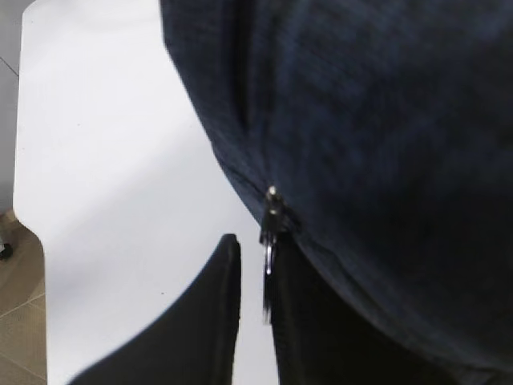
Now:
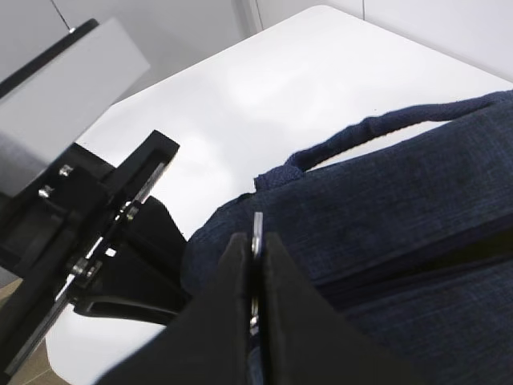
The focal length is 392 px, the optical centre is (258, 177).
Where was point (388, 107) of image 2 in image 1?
out of view
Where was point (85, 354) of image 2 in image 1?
[54, 199]
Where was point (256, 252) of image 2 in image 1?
on the gripper
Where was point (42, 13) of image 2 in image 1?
out of view
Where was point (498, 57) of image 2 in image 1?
out of view
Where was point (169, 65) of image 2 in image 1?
out of view
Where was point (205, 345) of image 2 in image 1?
on the gripper
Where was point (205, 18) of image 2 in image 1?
out of view
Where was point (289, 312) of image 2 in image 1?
on the gripper
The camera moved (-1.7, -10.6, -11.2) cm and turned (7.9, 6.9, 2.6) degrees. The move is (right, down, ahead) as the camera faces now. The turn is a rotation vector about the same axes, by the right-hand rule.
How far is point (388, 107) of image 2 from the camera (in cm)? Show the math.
Same point in image 1: out of view, so can't triangulate
Depth ≈ 53.2 cm
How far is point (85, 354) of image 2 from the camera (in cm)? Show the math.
Same point in image 1: (54, 199)
Lens distortion: small
With the camera's turn undone = (54, 199) rotated by (-7.9, -6.9, -2.6) degrees = (-13, 269)
Parallax in x = -13 - 85 = -98 px
Pixels from centre = -13 - 258 = -271 px
Depth = (focal length * move right - pixels from centre * move ahead) / parallax = (392 * (-1.7) - (-271) * (-11.2)) / (-98) = (-666.4 - 3035.2) / (-98) = -3701.6 / (-98) = 37.8 cm
